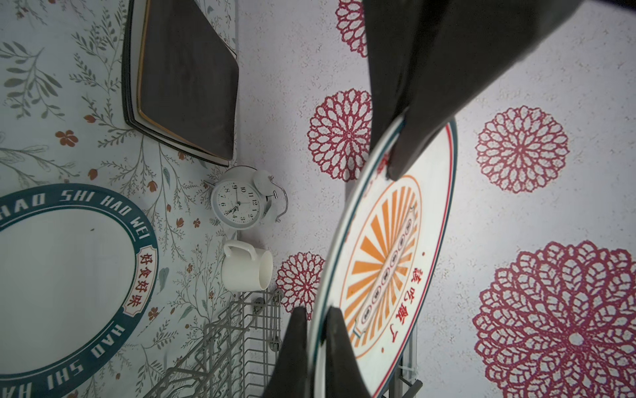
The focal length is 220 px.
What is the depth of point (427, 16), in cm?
5.6
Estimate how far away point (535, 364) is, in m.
0.477
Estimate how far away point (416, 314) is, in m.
0.211
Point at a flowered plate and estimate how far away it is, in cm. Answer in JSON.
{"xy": [389, 234], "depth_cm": 14.0}
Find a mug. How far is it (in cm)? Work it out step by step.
Pixel: (248, 263)
Endpoints: (222, 264), (272, 269)
Size in the image = √((272 − 222)² + (269 − 264)²) = 50 px
Real size ≈ 11.4 cm
Distance = focal length × real size ÷ size in the image = 220 × 11.4 ÷ 50 = 50.2 cm
